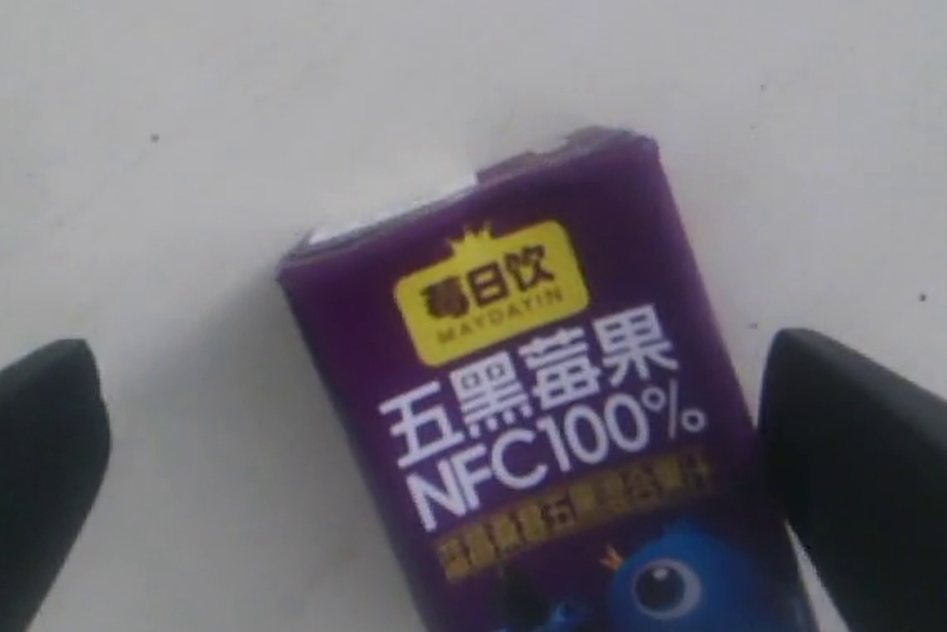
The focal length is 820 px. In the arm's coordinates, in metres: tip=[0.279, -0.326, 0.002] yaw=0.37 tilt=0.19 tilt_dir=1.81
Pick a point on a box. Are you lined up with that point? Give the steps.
Box: at (547, 431)
Where the gripper would land: (446, 460)
Offset right in the picture ≈ 0.012 m
Offset up in the picture ≈ 0.011 m
Picture right, in the arm's axes = (cos(yaw), sin(yaw)) = (cos(0.37), sin(0.37)) = (0.932, 0.362)
Picture up, in the arm's axes = (-sin(yaw), cos(yaw)) = (-0.362, 0.932)
Move = offset right * picture right + offset up * picture up = 0.012 * (0.932, 0.362) + 0.011 * (-0.362, 0.932) = (0.007, 0.015) m
New position = tip + move = (0.279, -0.326) + (0.007, 0.015) = (0.286, -0.311) m
Length of the move = sqrt(0.007^2 + 0.015^2) = 0.017 m
Lined up (within 0.02 m)? 0.017 < 0.02, so yes
